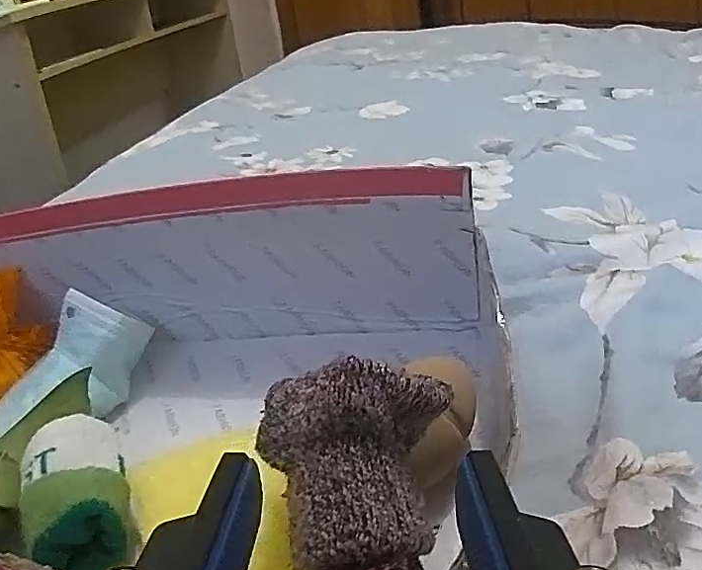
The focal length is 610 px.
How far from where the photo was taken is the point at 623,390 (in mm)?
223

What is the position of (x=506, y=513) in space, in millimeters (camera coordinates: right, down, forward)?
(26, 37, 93)

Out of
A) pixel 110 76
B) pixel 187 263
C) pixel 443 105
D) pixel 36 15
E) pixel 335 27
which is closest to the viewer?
pixel 187 263

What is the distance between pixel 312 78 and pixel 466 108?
1.201ft

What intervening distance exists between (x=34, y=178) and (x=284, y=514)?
56.63 inches

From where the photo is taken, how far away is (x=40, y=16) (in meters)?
1.20

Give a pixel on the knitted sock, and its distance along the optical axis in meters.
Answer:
(352, 479), 0.139 meters

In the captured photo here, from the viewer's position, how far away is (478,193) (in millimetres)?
431

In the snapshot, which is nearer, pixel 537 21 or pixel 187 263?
pixel 187 263

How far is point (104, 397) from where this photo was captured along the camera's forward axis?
27.0cm

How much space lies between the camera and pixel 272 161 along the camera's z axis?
1.814ft

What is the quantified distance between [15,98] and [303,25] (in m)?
2.37

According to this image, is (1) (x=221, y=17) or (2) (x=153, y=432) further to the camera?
(1) (x=221, y=17)

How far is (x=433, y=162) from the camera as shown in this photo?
1.611 feet

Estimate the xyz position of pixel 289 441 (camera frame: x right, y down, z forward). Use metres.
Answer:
(-0.017, 0.042, 0.159)

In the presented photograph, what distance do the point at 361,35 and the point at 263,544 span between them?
1.32 meters

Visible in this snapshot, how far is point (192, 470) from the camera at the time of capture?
0.21 m

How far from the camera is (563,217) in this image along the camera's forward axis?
0.36 metres
